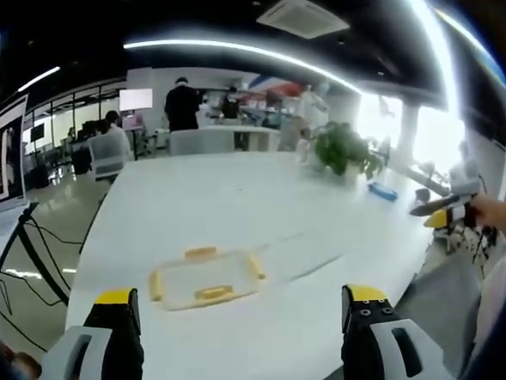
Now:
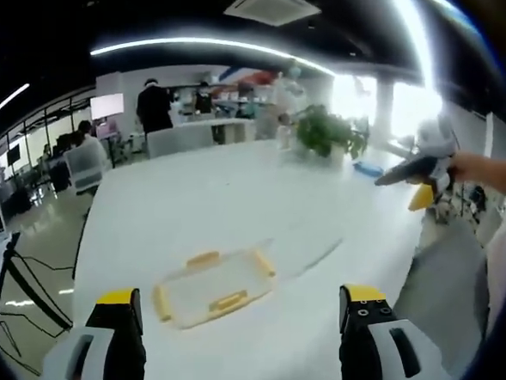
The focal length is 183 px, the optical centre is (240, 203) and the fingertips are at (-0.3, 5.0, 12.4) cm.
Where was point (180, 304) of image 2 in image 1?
[172, 289]
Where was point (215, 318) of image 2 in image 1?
[201, 306]
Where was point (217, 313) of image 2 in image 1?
[204, 301]
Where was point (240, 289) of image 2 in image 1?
[227, 284]
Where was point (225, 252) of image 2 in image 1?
[222, 250]
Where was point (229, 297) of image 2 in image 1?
[215, 289]
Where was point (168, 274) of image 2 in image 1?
[167, 262]
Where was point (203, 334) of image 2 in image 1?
[190, 318]
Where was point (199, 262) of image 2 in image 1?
[196, 255]
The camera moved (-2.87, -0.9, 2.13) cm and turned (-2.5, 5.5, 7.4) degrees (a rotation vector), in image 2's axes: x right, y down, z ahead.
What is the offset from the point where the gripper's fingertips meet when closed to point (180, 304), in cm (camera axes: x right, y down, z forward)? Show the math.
Same point in image 1: (172, 289)
Lens distortion: too large to triangulate
Depth by eye ~ 24.6 cm
Right of the camera ~ -9.5 cm
Down from the camera ~ 15.9 cm
From the fingertips = (right, down, depth) - fingertips = (-9.5, 15.9, 24.6) - (-0.3, 5.0, 12.4) = (-9.2, 10.9, 12.2) cm
Between the fingers? no
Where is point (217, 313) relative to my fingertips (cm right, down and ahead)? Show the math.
Same point in image 1: (204, 301)
Lens distortion: noticeable, but triangulation still works here
Corrected for the turn = (204, 301) rotated by (2.5, -5.5, -7.4) degrees = (199, 298)
Shift in x = 199 - 217 = -18 px
Pixels from centre = 199 - 240 = -41 px
Depth = (focal length * move right - pixels from centre * move ahead) / shift = (183 * (-2.87) - (-41) * 2.13) / (-18) = (-525.21 - (-87.33)) / (-18) = -437.88 / (-18) = 24.3 cm
Right of the camera ~ -3.4 cm
Down from the camera ~ 16.8 cm
From the fingertips = (right, down, depth) - fingertips = (-3.4, 16.8, 24.3) - (-0.3, 5.0, 12.4) = (-3.1, 11.8, 11.9) cm
Between the fingers? no
